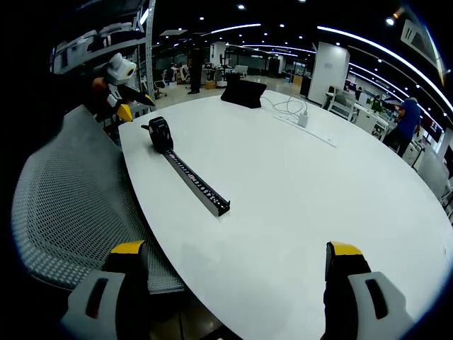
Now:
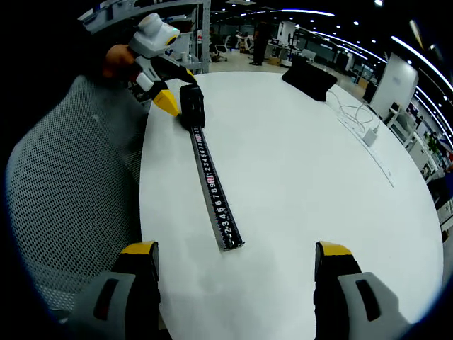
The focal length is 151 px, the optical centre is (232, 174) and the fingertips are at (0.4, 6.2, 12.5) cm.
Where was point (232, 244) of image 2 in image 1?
[222, 208]
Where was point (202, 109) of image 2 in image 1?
[169, 135]
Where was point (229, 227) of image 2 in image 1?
[216, 198]
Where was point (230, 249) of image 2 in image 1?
[222, 214]
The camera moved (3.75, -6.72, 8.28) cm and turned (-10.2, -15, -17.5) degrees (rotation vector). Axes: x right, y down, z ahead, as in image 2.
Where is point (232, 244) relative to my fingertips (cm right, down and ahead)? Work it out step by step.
In image 1: (222, 208)
Lens distortion: too large to triangulate
Estimated depth ≈ 16.0 cm
Right of the camera ≈ 0.0 cm
Down from the camera ≈ 8.0 cm
From the fingertips = (right, down, depth) − fingertips = (0.0, 8.0, 16.0) − (0.4, 6.2, 12.5) = (-0.4, 1.8, 3.5) cm
Between the fingers? no
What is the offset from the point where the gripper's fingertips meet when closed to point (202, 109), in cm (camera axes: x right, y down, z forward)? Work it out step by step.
In image 1: (169, 135)
Lens distortion: too large to triangulate
Estimated depth ≈ 27.6 cm
Right of the camera ≈ -5.9 cm
Down from the camera ≈ -12.9 cm
From the fingertips = (right, down, depth) − fingertips = (-5.9, -12.9, 27.6) − (0.4, 6.2, 12.5) = (-6.3, -19.1, 15.1) cm
Between the fingers? no
